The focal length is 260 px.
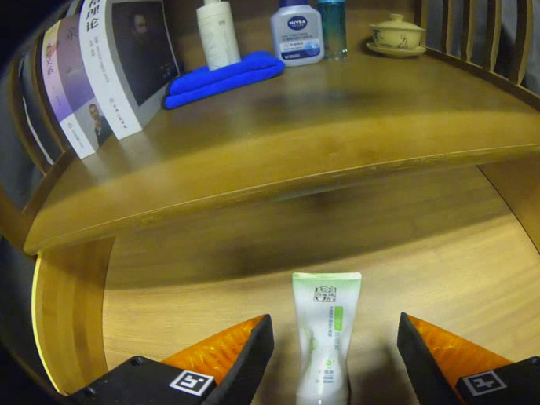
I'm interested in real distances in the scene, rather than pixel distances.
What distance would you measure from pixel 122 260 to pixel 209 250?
0.126 m

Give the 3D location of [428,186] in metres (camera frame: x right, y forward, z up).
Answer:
(0.161, 0.229, 0.022)

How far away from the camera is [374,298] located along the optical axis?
0.170 m

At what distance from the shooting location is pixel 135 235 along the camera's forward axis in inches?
11.20

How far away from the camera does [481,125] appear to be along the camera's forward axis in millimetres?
130

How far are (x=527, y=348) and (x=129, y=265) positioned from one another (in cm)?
40.1

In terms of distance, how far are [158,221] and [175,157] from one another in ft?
0.193

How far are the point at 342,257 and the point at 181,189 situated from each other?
13.9 centimetres

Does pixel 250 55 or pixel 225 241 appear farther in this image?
pixel 250 55

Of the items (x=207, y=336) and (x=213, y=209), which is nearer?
(x=213, y=209)

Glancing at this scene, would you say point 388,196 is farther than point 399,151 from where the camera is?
Yes

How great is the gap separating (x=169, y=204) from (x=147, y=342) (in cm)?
16.7

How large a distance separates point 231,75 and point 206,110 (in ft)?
0.206

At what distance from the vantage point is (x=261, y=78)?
258 mm

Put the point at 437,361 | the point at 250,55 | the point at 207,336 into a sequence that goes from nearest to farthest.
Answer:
the point at 437,361
the point at 207,336
the point at 250,55

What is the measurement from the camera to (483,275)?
149 mm

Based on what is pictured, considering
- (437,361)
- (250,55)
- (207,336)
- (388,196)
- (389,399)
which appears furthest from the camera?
(250,55)

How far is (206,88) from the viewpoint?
9.93 inches

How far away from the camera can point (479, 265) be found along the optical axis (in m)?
0.157

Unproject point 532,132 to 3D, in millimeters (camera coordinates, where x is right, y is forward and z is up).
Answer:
(197, 114, 73)

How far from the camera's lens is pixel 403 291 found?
16.6cm

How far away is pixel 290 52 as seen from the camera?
10.54 inches

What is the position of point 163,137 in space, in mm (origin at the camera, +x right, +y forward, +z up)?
(-98, 209, 65)
